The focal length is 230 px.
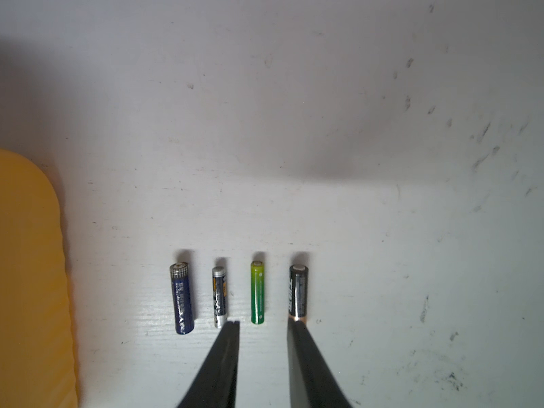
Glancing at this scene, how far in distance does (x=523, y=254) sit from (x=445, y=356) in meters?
0.095

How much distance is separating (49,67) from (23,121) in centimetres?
3.9

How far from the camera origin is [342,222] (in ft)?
0.564

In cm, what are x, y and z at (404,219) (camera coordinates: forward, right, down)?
(17.5, 9.8, 1.0)

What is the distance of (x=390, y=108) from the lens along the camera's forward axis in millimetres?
164

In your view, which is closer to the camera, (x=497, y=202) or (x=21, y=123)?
(x=21, y=123)

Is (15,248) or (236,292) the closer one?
(15,248)

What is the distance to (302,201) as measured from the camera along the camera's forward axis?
168mm

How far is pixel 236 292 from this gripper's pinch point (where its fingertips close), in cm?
8.3

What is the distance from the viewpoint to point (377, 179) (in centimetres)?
16.9

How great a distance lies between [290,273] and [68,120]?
0.601 ft

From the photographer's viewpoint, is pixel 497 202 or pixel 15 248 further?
pixel 497 202

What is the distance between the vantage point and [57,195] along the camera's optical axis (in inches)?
6.09

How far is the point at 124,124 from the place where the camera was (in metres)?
0.152

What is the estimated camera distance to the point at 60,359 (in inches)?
5.98

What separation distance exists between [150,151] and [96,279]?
0.326ft

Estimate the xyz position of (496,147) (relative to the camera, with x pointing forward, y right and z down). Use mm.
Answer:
(172, 160, -38)

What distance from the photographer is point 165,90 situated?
0.497 feet

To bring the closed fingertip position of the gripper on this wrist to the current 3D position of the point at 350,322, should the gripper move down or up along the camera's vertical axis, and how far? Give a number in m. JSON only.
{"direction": "down", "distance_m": 0.037}

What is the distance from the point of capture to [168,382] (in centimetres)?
18.0

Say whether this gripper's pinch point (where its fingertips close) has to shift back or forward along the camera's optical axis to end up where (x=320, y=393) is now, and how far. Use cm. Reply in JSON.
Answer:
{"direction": "back", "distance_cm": 3.5}

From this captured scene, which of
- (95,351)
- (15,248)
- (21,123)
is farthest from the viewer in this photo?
(95,351)

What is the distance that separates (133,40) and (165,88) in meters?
0.035

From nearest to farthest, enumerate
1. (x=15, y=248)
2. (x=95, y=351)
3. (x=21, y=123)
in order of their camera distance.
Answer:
(x=15, y=248)
(x=21, y=123)
(x=95, y=351)

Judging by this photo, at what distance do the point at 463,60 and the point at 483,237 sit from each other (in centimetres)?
12.0

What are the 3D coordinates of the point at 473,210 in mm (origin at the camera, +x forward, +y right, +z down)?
(177, 149, 4)

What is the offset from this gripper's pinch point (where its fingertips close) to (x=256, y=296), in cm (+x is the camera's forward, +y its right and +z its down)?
(7.1, -0.7, 1.2)
